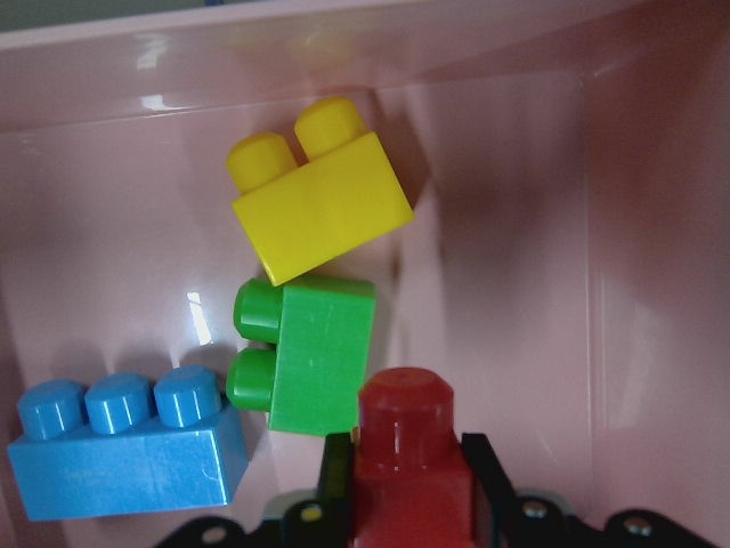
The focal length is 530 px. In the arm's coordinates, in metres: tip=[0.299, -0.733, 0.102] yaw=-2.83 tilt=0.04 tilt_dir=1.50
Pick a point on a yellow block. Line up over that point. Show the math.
Yellow block: pixel (308, 214)
Spot straight below the gripper: (406, 466)
Gap right in the image ≈ -0.033 m
Gap up in the image ≈ 0.076 m
Image right, in the arm's axes = (cos(yaw), sin(yaw)) = (cos(-2.83), sin(-2.83)) = (-0.952, -0.307)
Image up, in the arm's axes = (-sin(yaw), cos(yaw)) = (0.307, -0.952)
Move = gap right × image right + gap up × image up = -0.033 × (-0.952, -0.307) + 0.076 × (0.307, -0.952) = (0.055, -0.062) m
Target = tip + move = (0.299, -0.733) + (0.055, -0.062) = (0.354, -0.795) m
Length of the move = √(0.055² + (-0.062)²) = 0.083 m
Lined up before the move (within 0.02 m)? 0.083 ≥ 0.02, so no
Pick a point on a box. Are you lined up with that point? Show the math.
Box: pixel (553, 131)
Spot straight below the gripper: (406, 466)
Gap right in the image ≈ 0.068 m
Gap up in the image ≈ 0.107 m
Image right, in the arm's axes = (cos(yaw), sin(yaw)) = (cos(-2.83), sin(-2.83)) = (-0.952, -0.307)
Image up, in the arm's axes = (-sin(yaw), cos(yaw)) = (0.307, -0.952)
Move = gap right × image right + gap up × image up = 0.068 × (-0.952, -0.307) + 0.107 × (0.307, -0.952) = (-0.032, -0.123) m
Target = tip + move = (0.299, -0.733) + (-0.032, -0.123) = (0.267, -0.856) m
Length of the move = √((-0.032)² + (-0.123)²) = 0.127 m
Lined up (within 0.02 m)? 0.127 ≥ 0.02, so no
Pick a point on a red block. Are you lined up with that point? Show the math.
Red block: pixel (414, 496)
Spot straight below the gripper: (406, 466)
Gap right in the image ≈ 0.001 m
Gap up in the image ≈ 0.004 m
Image right, in the arm's axes = (cos(yaw), sin(yaw)) = (cos(-2.83), sin(-2.83)) = (-0.952, -0.307)
Image up, in the arm's axes = (-sin(yaw), cos(yaw)) = (0.307, -0.952)
Move = gap right × image right + gap up × image up = 0.001 × (-0.952, -0.307) + 0.004 × (0.307, -0.952) = (0.000, -0.004) m
Target = tip + move = (0.299, -0.733) + (0.000, -0.004) = (0.299, -0.737) m
Length of the move = √(0.000² + (-0.004)²) = 0.004 m
Lined up (within 0.02 m)? 0.004 < 0.02, so yes
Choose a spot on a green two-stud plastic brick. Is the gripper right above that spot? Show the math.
Green two-stud plastic brick: pixel (317, 319)
Spot straight below the gripper: (406, 466)
Gap right in the image ≈ -0.032 m
Gap up in the image ≈ 0.034 m
Image right, in the arm's axes = (cos(yaw), sin(yaw)) = (cos(-2.83), sin(-2.83)) = (-0.952, -0.307)
Image up, in the arm's axes = (-sin(yaw), cos(yaw)) = (0.307, -0.952)
Move = gap right × image right + gap up × image up = -0.032 × (-0.952, -0.307) + 0.034 × (0.307, -0.952) = (0.041, -0.023) m
Target = tip + move = (0.299, -0.733) + (0.041, -0.023) = (0.340, -0.756) m
Length of the move = √(0.041² + (-0.023)²) = 0.047 m
Lined up (within 0.02 m)? 0.047 ≥ 0.02, so no
